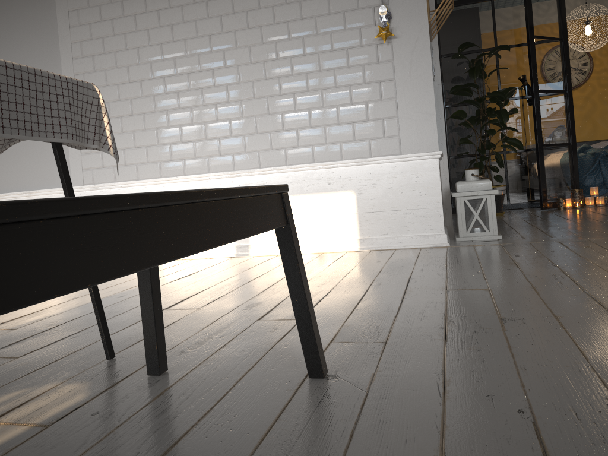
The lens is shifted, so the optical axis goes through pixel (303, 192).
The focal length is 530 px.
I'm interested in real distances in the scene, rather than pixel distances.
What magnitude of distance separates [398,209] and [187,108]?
1633 millimetres

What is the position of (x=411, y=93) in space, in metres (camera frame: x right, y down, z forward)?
(0.68, -0.62, 3.31)

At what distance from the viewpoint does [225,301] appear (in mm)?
2174

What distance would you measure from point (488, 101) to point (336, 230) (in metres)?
3.23

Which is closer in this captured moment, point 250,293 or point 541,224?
point 250,293

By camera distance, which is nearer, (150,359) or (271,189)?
(271,189)

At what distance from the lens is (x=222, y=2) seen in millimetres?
3626

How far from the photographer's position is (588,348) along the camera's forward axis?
1.28 metres

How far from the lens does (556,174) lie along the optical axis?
17.8 feet

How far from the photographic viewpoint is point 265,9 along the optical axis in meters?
3.55

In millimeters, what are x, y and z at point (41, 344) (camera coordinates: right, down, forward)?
(-870, 505, 1740)

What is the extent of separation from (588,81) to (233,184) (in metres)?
6.63

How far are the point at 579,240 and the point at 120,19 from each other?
3.41 m

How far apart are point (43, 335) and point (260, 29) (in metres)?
2.42

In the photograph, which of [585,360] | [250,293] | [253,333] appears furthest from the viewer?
[250,293]

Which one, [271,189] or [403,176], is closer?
[271,189]

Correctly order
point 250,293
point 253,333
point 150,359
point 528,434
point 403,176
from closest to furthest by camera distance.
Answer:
point 528,434 < point 150,359 < point 253,333 < point 250,293 < point 403,176

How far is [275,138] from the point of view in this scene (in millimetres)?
3556

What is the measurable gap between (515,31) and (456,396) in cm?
553

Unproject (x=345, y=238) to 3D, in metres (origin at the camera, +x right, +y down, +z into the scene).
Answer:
(0.27, 0.31, 3.48)

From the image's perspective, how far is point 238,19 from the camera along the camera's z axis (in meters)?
3.60

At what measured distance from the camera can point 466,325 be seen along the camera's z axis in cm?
155

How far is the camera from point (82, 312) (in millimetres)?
2195
